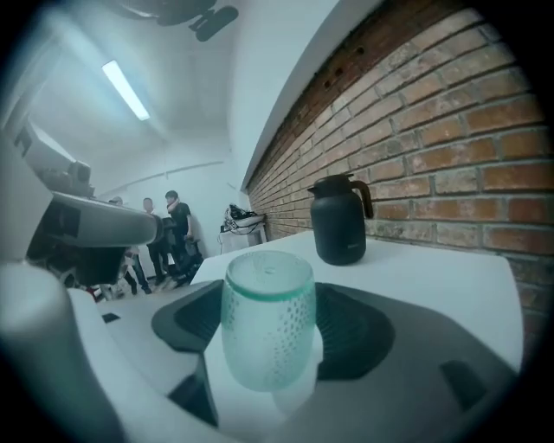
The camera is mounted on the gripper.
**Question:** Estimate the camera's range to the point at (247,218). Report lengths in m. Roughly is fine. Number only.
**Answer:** 1.54

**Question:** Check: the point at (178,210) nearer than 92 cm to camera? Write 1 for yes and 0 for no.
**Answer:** 0

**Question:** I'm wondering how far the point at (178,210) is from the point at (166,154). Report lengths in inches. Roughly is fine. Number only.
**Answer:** 49

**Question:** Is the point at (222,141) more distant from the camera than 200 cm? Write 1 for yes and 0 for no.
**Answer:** 1

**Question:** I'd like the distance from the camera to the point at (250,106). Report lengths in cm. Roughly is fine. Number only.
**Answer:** 81

